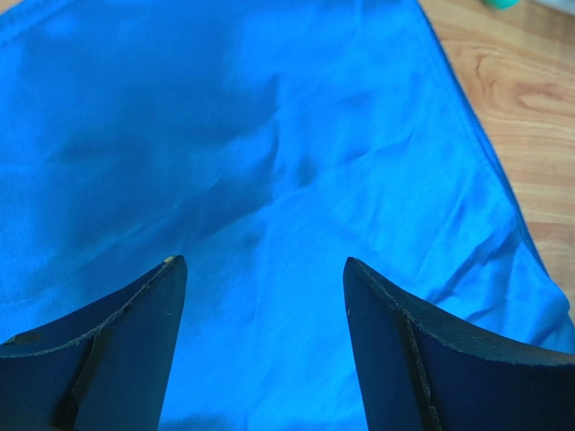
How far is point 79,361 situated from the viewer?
6.4 cm

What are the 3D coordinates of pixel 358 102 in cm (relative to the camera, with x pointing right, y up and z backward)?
(3.9, 6.2, -21.6)

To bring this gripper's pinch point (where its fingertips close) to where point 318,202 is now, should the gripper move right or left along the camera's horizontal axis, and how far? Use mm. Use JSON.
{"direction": "right", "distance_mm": 26}

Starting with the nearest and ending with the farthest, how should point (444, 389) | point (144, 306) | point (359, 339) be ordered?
point (444, 389), point (144, 306), point (359, 339)

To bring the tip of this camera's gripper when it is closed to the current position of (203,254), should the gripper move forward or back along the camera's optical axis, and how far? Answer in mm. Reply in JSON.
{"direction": "forward", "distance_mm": 38}

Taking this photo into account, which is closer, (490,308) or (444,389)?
(444,389)

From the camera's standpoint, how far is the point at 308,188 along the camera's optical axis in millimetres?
208

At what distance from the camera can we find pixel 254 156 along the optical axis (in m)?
0.193

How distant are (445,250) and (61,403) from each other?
0.241 metres

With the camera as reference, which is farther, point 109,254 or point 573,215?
point 573,215

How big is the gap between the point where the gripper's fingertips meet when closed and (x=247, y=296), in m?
0.056

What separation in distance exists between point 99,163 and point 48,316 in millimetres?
69

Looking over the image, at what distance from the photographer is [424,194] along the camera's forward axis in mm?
244

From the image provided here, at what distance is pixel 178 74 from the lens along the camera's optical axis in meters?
0.173

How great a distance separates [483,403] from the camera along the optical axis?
0.056 meters

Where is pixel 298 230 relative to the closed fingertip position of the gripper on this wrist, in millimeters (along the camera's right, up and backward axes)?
(15, 12, -60)

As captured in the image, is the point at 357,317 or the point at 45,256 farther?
the point at 45,256

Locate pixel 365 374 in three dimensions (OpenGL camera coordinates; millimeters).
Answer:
(23, -48, -118)

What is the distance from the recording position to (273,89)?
193 millimetres

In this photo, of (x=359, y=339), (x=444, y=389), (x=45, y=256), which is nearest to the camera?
(x=444, y=389)

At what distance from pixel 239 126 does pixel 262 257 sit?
6.7 centimetres

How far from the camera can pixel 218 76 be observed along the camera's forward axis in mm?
181

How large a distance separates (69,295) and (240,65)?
0.426 ft

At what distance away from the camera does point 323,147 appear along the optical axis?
0.687 ft

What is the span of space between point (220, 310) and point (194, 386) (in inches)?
1.58

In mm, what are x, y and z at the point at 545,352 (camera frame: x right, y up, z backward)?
(45, -24, -69)

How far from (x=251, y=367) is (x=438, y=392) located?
0.150 metres
